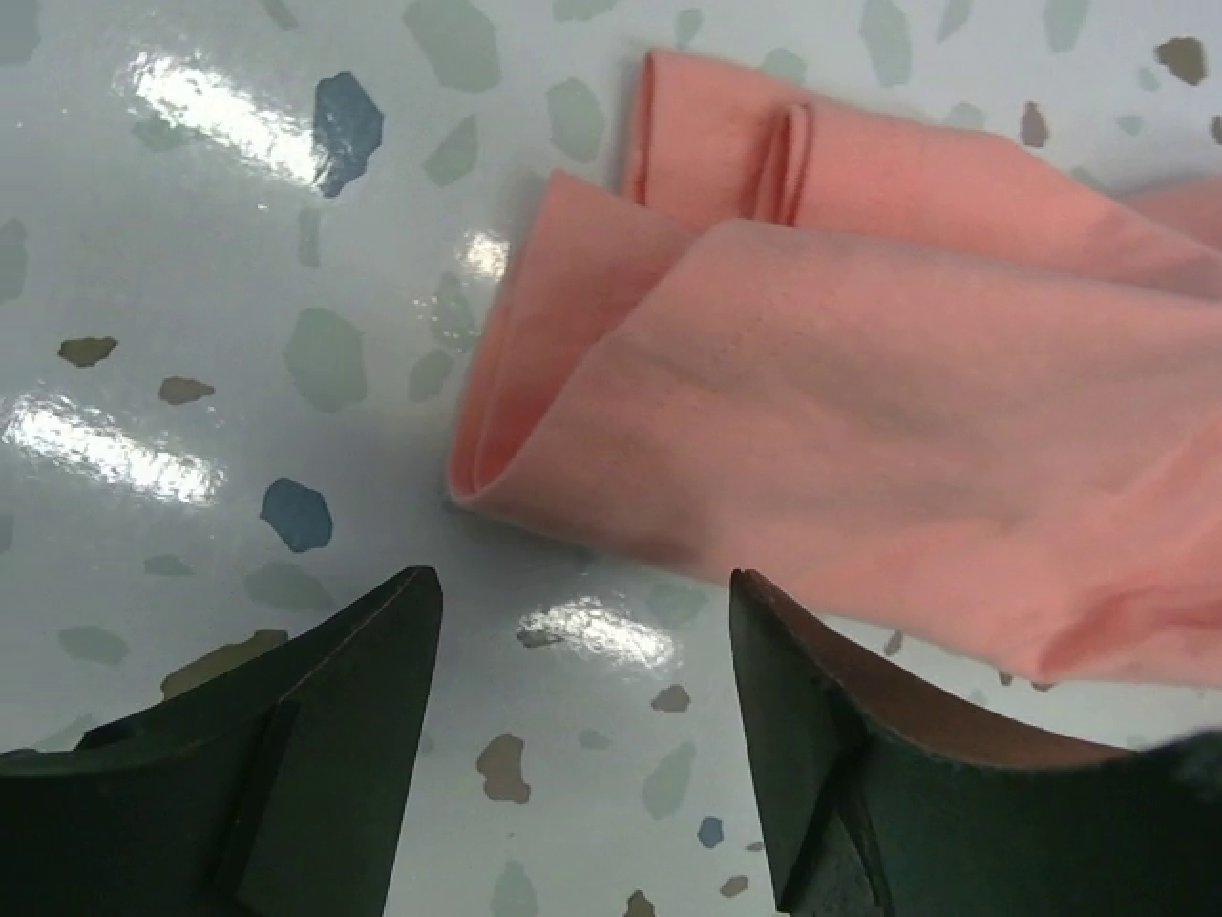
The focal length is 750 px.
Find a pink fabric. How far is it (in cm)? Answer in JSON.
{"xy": [854, 354], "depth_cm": 12.8}
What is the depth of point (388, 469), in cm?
15.1
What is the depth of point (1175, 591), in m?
0.214
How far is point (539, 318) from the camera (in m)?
0.151
